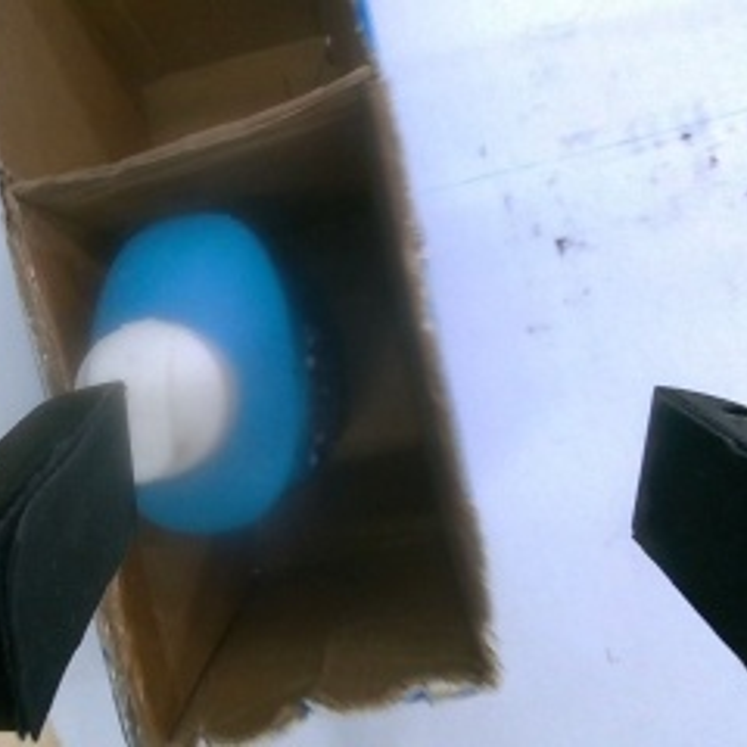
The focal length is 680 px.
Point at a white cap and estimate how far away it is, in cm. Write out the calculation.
Pixel: (154, 356)
Endpoints: (125, 328), (204, 459)
Size in the image = √((204 − 125)² + (459 − 328)²) = 153 px
True size ≈ 3.1 cm
Distance from the camera = focal length × true size ÷ size in the image = 680 × 3.1 ÷ 153 = 13.8 cm
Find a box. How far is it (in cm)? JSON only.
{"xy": [172, 104], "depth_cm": 33.0}
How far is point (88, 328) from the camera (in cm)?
19.0
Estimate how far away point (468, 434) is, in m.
0.324
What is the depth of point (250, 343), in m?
0.161
